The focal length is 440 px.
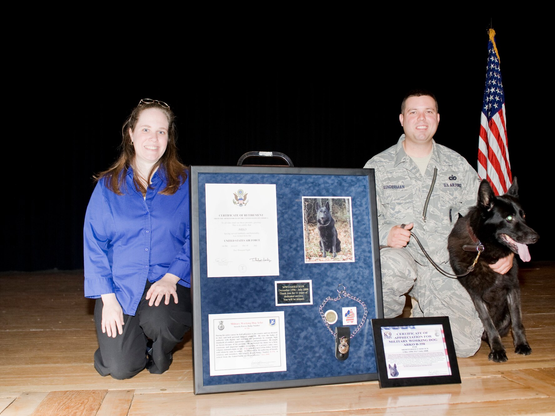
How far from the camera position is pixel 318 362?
154cm

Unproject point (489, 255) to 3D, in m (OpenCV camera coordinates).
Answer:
(1.02, 0.23, 2.09)

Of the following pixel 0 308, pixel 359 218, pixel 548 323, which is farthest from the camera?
pixel 0 308

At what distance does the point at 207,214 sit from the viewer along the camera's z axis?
156cm

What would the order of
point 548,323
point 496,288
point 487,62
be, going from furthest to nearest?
point 487,62 → point 548,323 → point 496,288

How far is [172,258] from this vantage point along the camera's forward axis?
1963 mm

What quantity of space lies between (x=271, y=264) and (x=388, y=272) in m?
0.82

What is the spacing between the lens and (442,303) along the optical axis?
7.44 feet

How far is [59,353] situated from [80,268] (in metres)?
3.97

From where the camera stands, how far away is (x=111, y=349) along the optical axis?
186 centimetres

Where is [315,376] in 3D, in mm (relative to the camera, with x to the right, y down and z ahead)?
(132, 591, 1525)

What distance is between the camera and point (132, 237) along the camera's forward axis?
189 cm

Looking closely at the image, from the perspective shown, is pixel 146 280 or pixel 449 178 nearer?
pixel 146 280

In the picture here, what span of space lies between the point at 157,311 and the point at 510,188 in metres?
1.81

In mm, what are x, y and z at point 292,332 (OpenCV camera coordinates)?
(53, 440, 1542)

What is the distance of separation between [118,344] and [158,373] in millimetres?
217

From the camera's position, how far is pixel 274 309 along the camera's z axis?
5.09ft

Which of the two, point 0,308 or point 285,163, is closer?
point 0,308

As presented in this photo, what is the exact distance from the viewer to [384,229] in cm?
223

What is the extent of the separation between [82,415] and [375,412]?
951 mm

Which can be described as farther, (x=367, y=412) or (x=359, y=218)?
(x=359, y=218)

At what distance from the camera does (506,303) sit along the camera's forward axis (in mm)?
2142

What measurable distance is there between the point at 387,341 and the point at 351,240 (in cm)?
39
